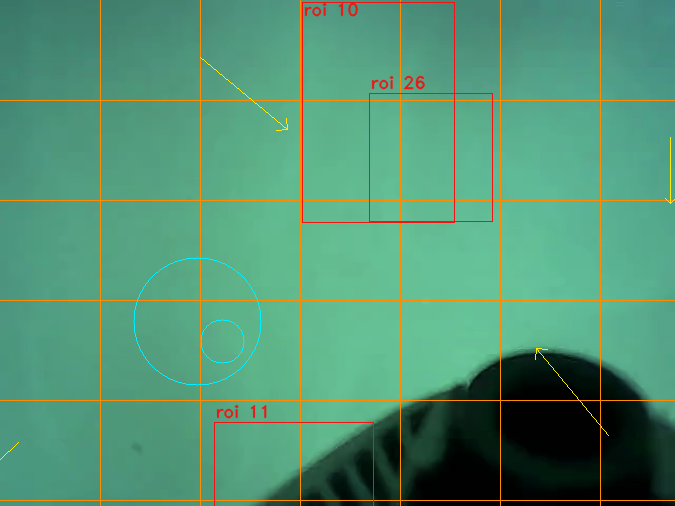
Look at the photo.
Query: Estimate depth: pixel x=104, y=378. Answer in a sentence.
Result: It's roughly 177 mm from the lens.
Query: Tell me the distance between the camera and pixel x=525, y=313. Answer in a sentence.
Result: It's roughly 189 mm from the lens.
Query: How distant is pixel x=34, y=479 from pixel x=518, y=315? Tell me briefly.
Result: Around 187 mm.
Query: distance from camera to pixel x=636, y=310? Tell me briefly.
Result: 190 mm or so.
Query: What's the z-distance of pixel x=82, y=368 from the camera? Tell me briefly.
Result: About 178 mm.
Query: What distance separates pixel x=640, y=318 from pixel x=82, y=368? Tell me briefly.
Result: Estimated: 216 mm.
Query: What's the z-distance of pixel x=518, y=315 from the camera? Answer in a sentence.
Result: The depth is 189 mm.
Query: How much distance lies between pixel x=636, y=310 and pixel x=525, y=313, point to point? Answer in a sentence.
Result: That's roughly 44 mm.
